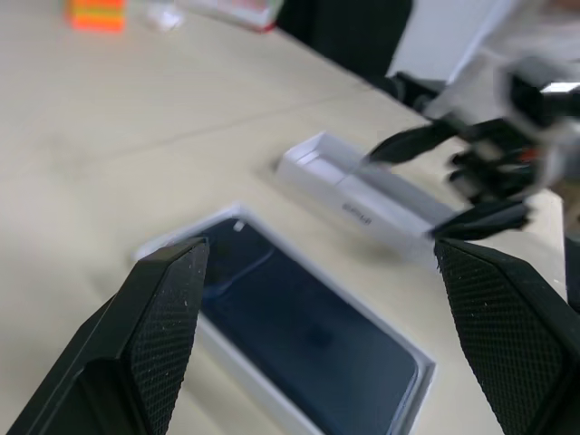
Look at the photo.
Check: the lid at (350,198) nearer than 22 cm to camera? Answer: no
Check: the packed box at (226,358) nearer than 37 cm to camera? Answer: yes
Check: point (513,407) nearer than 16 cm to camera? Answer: yes
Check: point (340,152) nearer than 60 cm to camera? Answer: yes
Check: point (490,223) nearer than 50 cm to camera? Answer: yes
